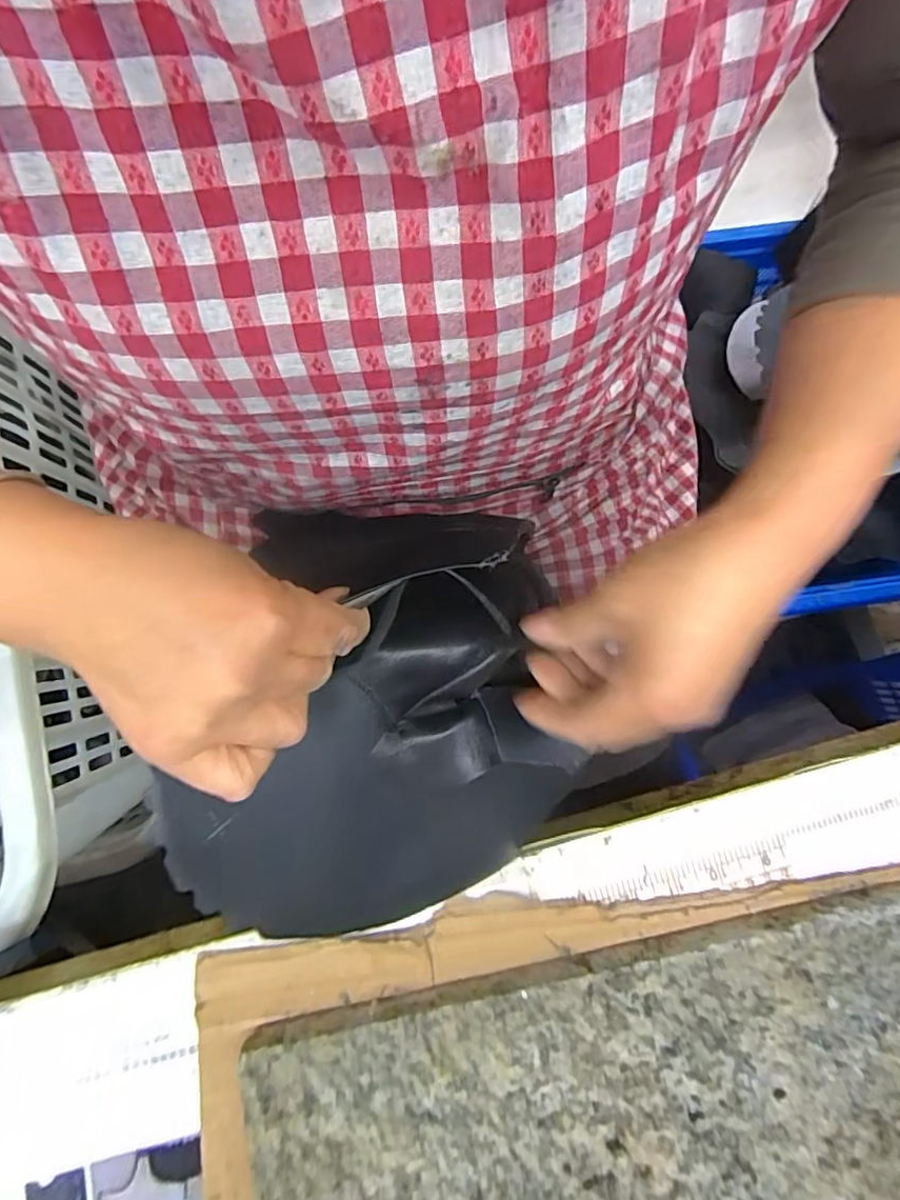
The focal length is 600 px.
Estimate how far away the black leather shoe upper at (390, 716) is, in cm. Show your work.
Opposite edges: (156, 772), (580, 769)
Physical span ≈ 22.3 cm
Span in pixels = √((580 − 156)² + (772 − 769)²) = 424 px
Depth = focal length × physical span ÷ span in pixels = 600 × 22.3 ÷ 424 = 31.6 cm
